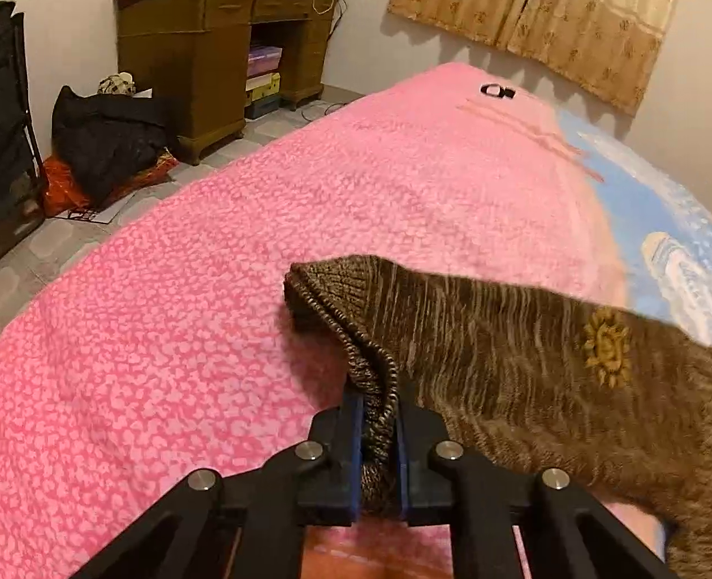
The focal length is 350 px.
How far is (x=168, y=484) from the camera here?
0.09 m

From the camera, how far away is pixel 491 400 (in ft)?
0.42

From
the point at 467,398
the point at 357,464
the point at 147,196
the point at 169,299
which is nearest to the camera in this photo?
the point at 357,464

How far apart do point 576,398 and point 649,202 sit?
602mm

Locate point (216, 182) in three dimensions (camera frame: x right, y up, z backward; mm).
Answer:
(-102, 78, -231)

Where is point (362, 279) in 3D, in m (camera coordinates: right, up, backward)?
(0.003, 0.004, -0.146)

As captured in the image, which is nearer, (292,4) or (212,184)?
(212,184)

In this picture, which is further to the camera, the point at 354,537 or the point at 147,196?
the point at 147,196

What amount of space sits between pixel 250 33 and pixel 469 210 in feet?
4.70

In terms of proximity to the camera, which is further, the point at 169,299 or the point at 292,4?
the point at 292,4

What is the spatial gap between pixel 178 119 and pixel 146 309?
4.589ft

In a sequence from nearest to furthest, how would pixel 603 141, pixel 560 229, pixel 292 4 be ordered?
pixel 560 229
pixel 603 141
pixel 292 4

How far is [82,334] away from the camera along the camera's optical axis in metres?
0.12

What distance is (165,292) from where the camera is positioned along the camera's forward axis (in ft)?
0.49

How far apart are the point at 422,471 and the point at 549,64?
81.73 inches

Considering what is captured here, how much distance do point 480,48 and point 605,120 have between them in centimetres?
84.5

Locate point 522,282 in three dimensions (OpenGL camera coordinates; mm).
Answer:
(105, 5, -203)

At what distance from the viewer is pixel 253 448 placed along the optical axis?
0.11 meters

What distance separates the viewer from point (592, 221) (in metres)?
0.31

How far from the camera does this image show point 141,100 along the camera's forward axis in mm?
1044

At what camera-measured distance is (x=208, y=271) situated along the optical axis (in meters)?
0.17

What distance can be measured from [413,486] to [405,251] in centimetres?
14.6

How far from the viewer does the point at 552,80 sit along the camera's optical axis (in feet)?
4.82
